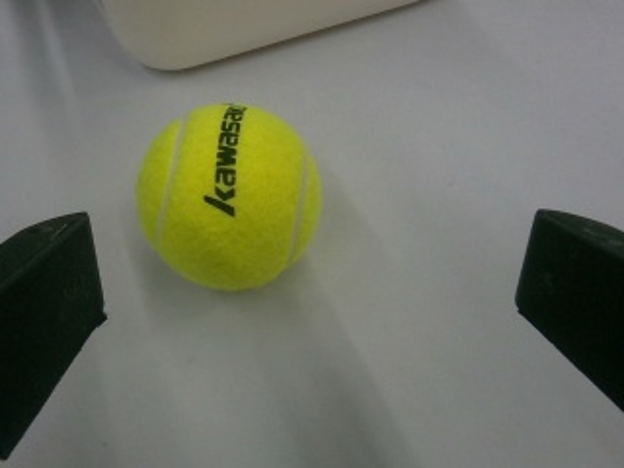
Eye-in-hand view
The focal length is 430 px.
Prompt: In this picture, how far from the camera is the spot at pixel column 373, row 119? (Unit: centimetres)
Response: About 23.5 cm.

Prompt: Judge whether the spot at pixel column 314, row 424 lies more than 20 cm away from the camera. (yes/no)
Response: no

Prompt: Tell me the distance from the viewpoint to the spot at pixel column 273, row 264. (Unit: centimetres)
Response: Roughly 14.3 cm.

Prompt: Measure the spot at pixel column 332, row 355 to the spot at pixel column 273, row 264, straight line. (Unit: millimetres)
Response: Roughly 45 mm.

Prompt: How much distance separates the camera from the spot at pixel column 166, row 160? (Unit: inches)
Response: Close to 5.1 in.

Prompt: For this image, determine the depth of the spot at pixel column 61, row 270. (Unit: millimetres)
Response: Roughly 72 mm from the viewpoint.

